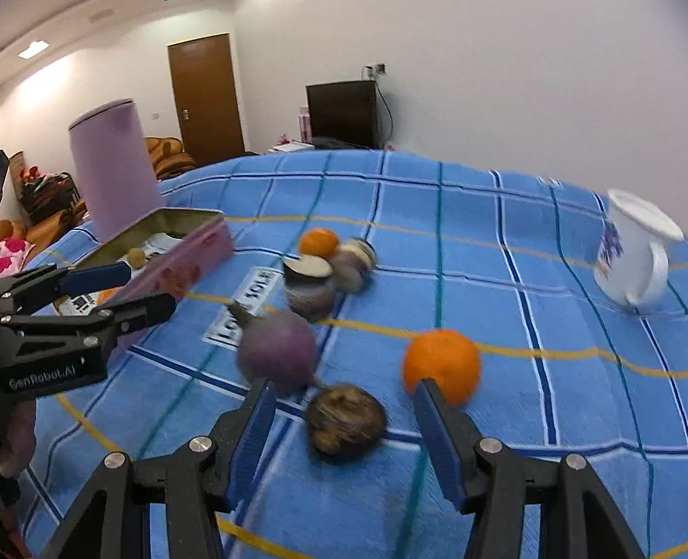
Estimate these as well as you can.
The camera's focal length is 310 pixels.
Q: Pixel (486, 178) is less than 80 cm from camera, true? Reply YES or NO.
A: YES.
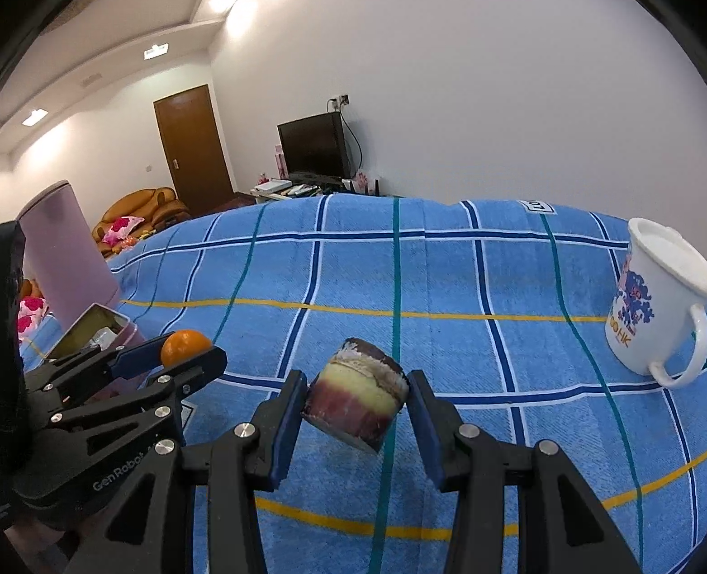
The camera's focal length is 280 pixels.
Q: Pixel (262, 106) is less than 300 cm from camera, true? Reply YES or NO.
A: YES.
